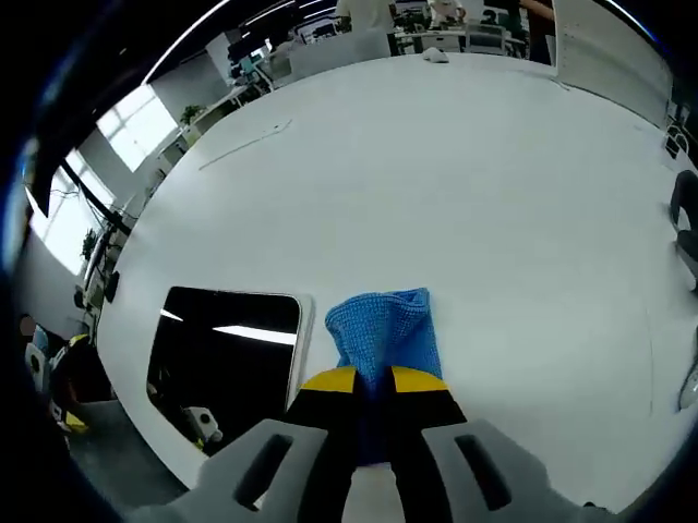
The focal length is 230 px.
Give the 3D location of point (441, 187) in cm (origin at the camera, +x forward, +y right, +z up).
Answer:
(18.0, 6.7, 6.5)

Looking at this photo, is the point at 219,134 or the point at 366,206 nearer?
the point at 366,206

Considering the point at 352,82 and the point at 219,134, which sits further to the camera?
the point at 219,134

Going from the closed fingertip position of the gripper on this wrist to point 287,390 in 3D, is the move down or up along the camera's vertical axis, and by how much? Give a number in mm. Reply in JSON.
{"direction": "down", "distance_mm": 23}

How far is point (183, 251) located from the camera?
9.93 inches

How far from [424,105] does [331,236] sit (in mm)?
270

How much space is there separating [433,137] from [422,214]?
0.123 meters

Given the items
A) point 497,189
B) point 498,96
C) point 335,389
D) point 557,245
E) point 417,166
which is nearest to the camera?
point 335,389

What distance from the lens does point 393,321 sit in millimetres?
106

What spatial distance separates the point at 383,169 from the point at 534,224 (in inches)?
5.85

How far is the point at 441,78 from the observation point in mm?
347

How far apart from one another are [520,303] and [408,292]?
0.073 metres

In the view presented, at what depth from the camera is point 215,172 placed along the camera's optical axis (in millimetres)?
366

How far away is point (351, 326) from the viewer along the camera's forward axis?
104 mm

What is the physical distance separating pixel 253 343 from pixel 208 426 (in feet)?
0.287

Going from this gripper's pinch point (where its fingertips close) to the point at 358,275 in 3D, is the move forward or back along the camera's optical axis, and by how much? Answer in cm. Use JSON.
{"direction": "forward", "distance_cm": 3.0}

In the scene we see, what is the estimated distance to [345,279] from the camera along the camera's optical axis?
0.158m

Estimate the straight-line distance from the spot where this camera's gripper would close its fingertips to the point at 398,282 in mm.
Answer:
49

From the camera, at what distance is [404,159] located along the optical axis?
213 millimetres

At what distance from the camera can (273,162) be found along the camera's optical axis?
0.955 feet

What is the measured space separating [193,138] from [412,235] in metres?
4.092

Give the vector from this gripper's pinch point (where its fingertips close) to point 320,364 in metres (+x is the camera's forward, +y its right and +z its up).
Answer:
(0.003, -0.037, -0.007)

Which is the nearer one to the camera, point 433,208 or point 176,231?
point 433,208

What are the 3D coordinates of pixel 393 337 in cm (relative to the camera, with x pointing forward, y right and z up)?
(10.5, 1.5, -3.5)

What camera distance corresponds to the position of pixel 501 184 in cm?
16.6

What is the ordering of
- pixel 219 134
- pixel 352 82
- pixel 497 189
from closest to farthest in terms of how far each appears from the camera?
pixel 497 189 < pixel 352 82 < pixel 219 134

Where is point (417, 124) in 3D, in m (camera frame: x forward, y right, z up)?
(0.248, 0.070, 0.179)
